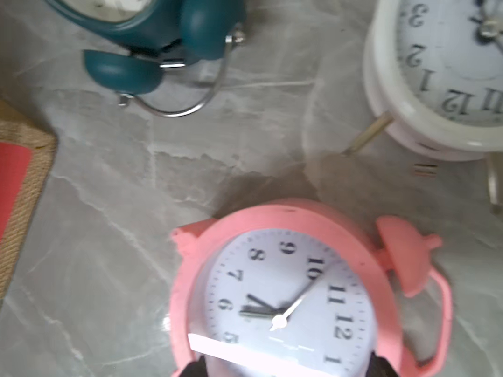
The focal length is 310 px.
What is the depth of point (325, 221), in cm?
12.9
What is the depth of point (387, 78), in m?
0.117
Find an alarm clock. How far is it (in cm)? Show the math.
Pixel: (282, 305)
Endpoints: (170, 327), (450, 327)
Size in the image = 450 - 170 = 280 px
Real size: about 13.8 cm
Distance from the camera = focal length * real size / size in the image = 310 * 13.8 / 280 = 15.3 cm
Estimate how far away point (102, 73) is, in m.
0.147
